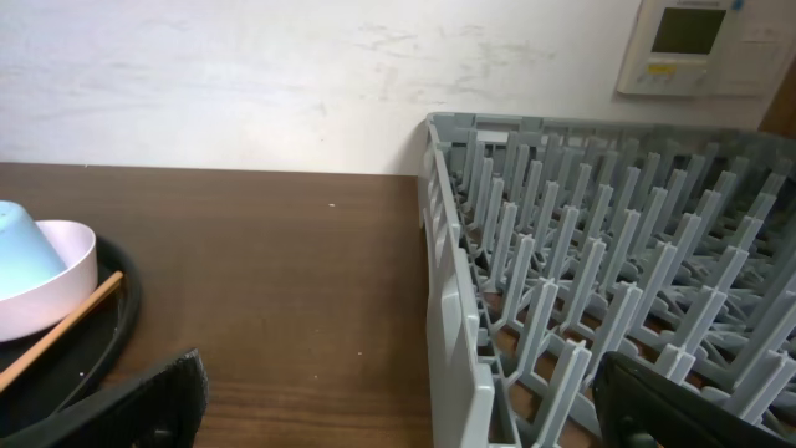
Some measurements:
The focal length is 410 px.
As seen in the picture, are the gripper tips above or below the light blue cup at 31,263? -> below
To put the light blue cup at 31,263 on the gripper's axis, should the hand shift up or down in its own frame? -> down
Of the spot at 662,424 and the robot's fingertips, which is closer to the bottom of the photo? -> the spot at 662,424
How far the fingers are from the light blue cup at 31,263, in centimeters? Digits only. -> 34.6
